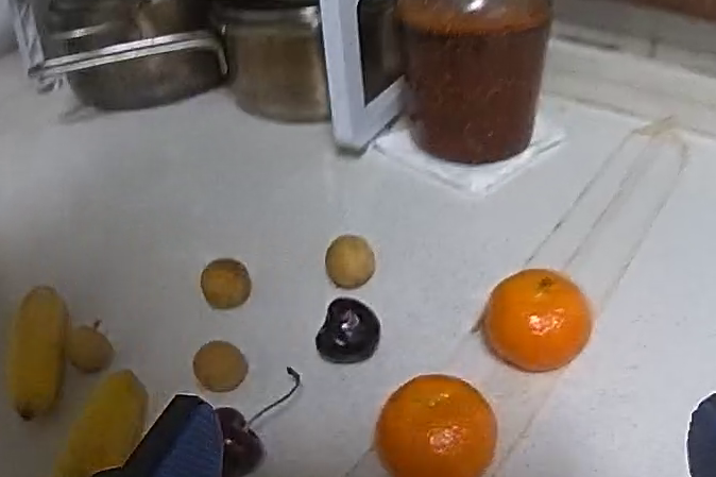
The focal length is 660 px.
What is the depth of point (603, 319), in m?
0.325
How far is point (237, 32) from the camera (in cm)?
45.4
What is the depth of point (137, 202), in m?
0.418
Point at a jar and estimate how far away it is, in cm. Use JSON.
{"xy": [471, 2], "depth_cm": 37.9}
